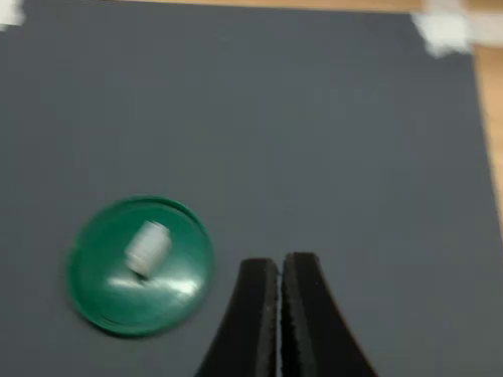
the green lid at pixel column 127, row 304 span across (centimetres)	9
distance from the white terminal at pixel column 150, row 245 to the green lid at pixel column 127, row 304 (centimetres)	4
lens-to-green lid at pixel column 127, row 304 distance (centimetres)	36
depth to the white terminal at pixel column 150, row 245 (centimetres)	36
